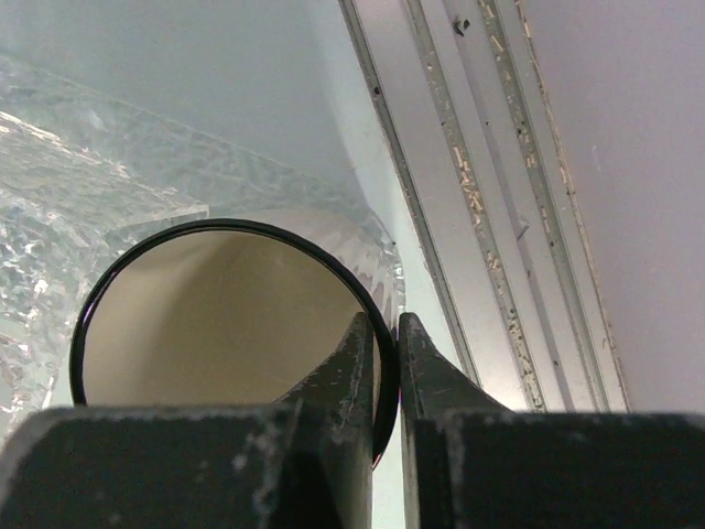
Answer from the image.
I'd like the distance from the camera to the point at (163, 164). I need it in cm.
It's about 22.1 centimetres away.

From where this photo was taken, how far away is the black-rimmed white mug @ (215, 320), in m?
0.172 metres from the camera.

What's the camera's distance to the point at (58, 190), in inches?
About 9.0 inches from the camera.

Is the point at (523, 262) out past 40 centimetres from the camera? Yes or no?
no

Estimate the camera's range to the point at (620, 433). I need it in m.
Depth: 0.032 metres.

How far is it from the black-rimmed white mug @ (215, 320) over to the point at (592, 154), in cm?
17.4 centimetres or so.

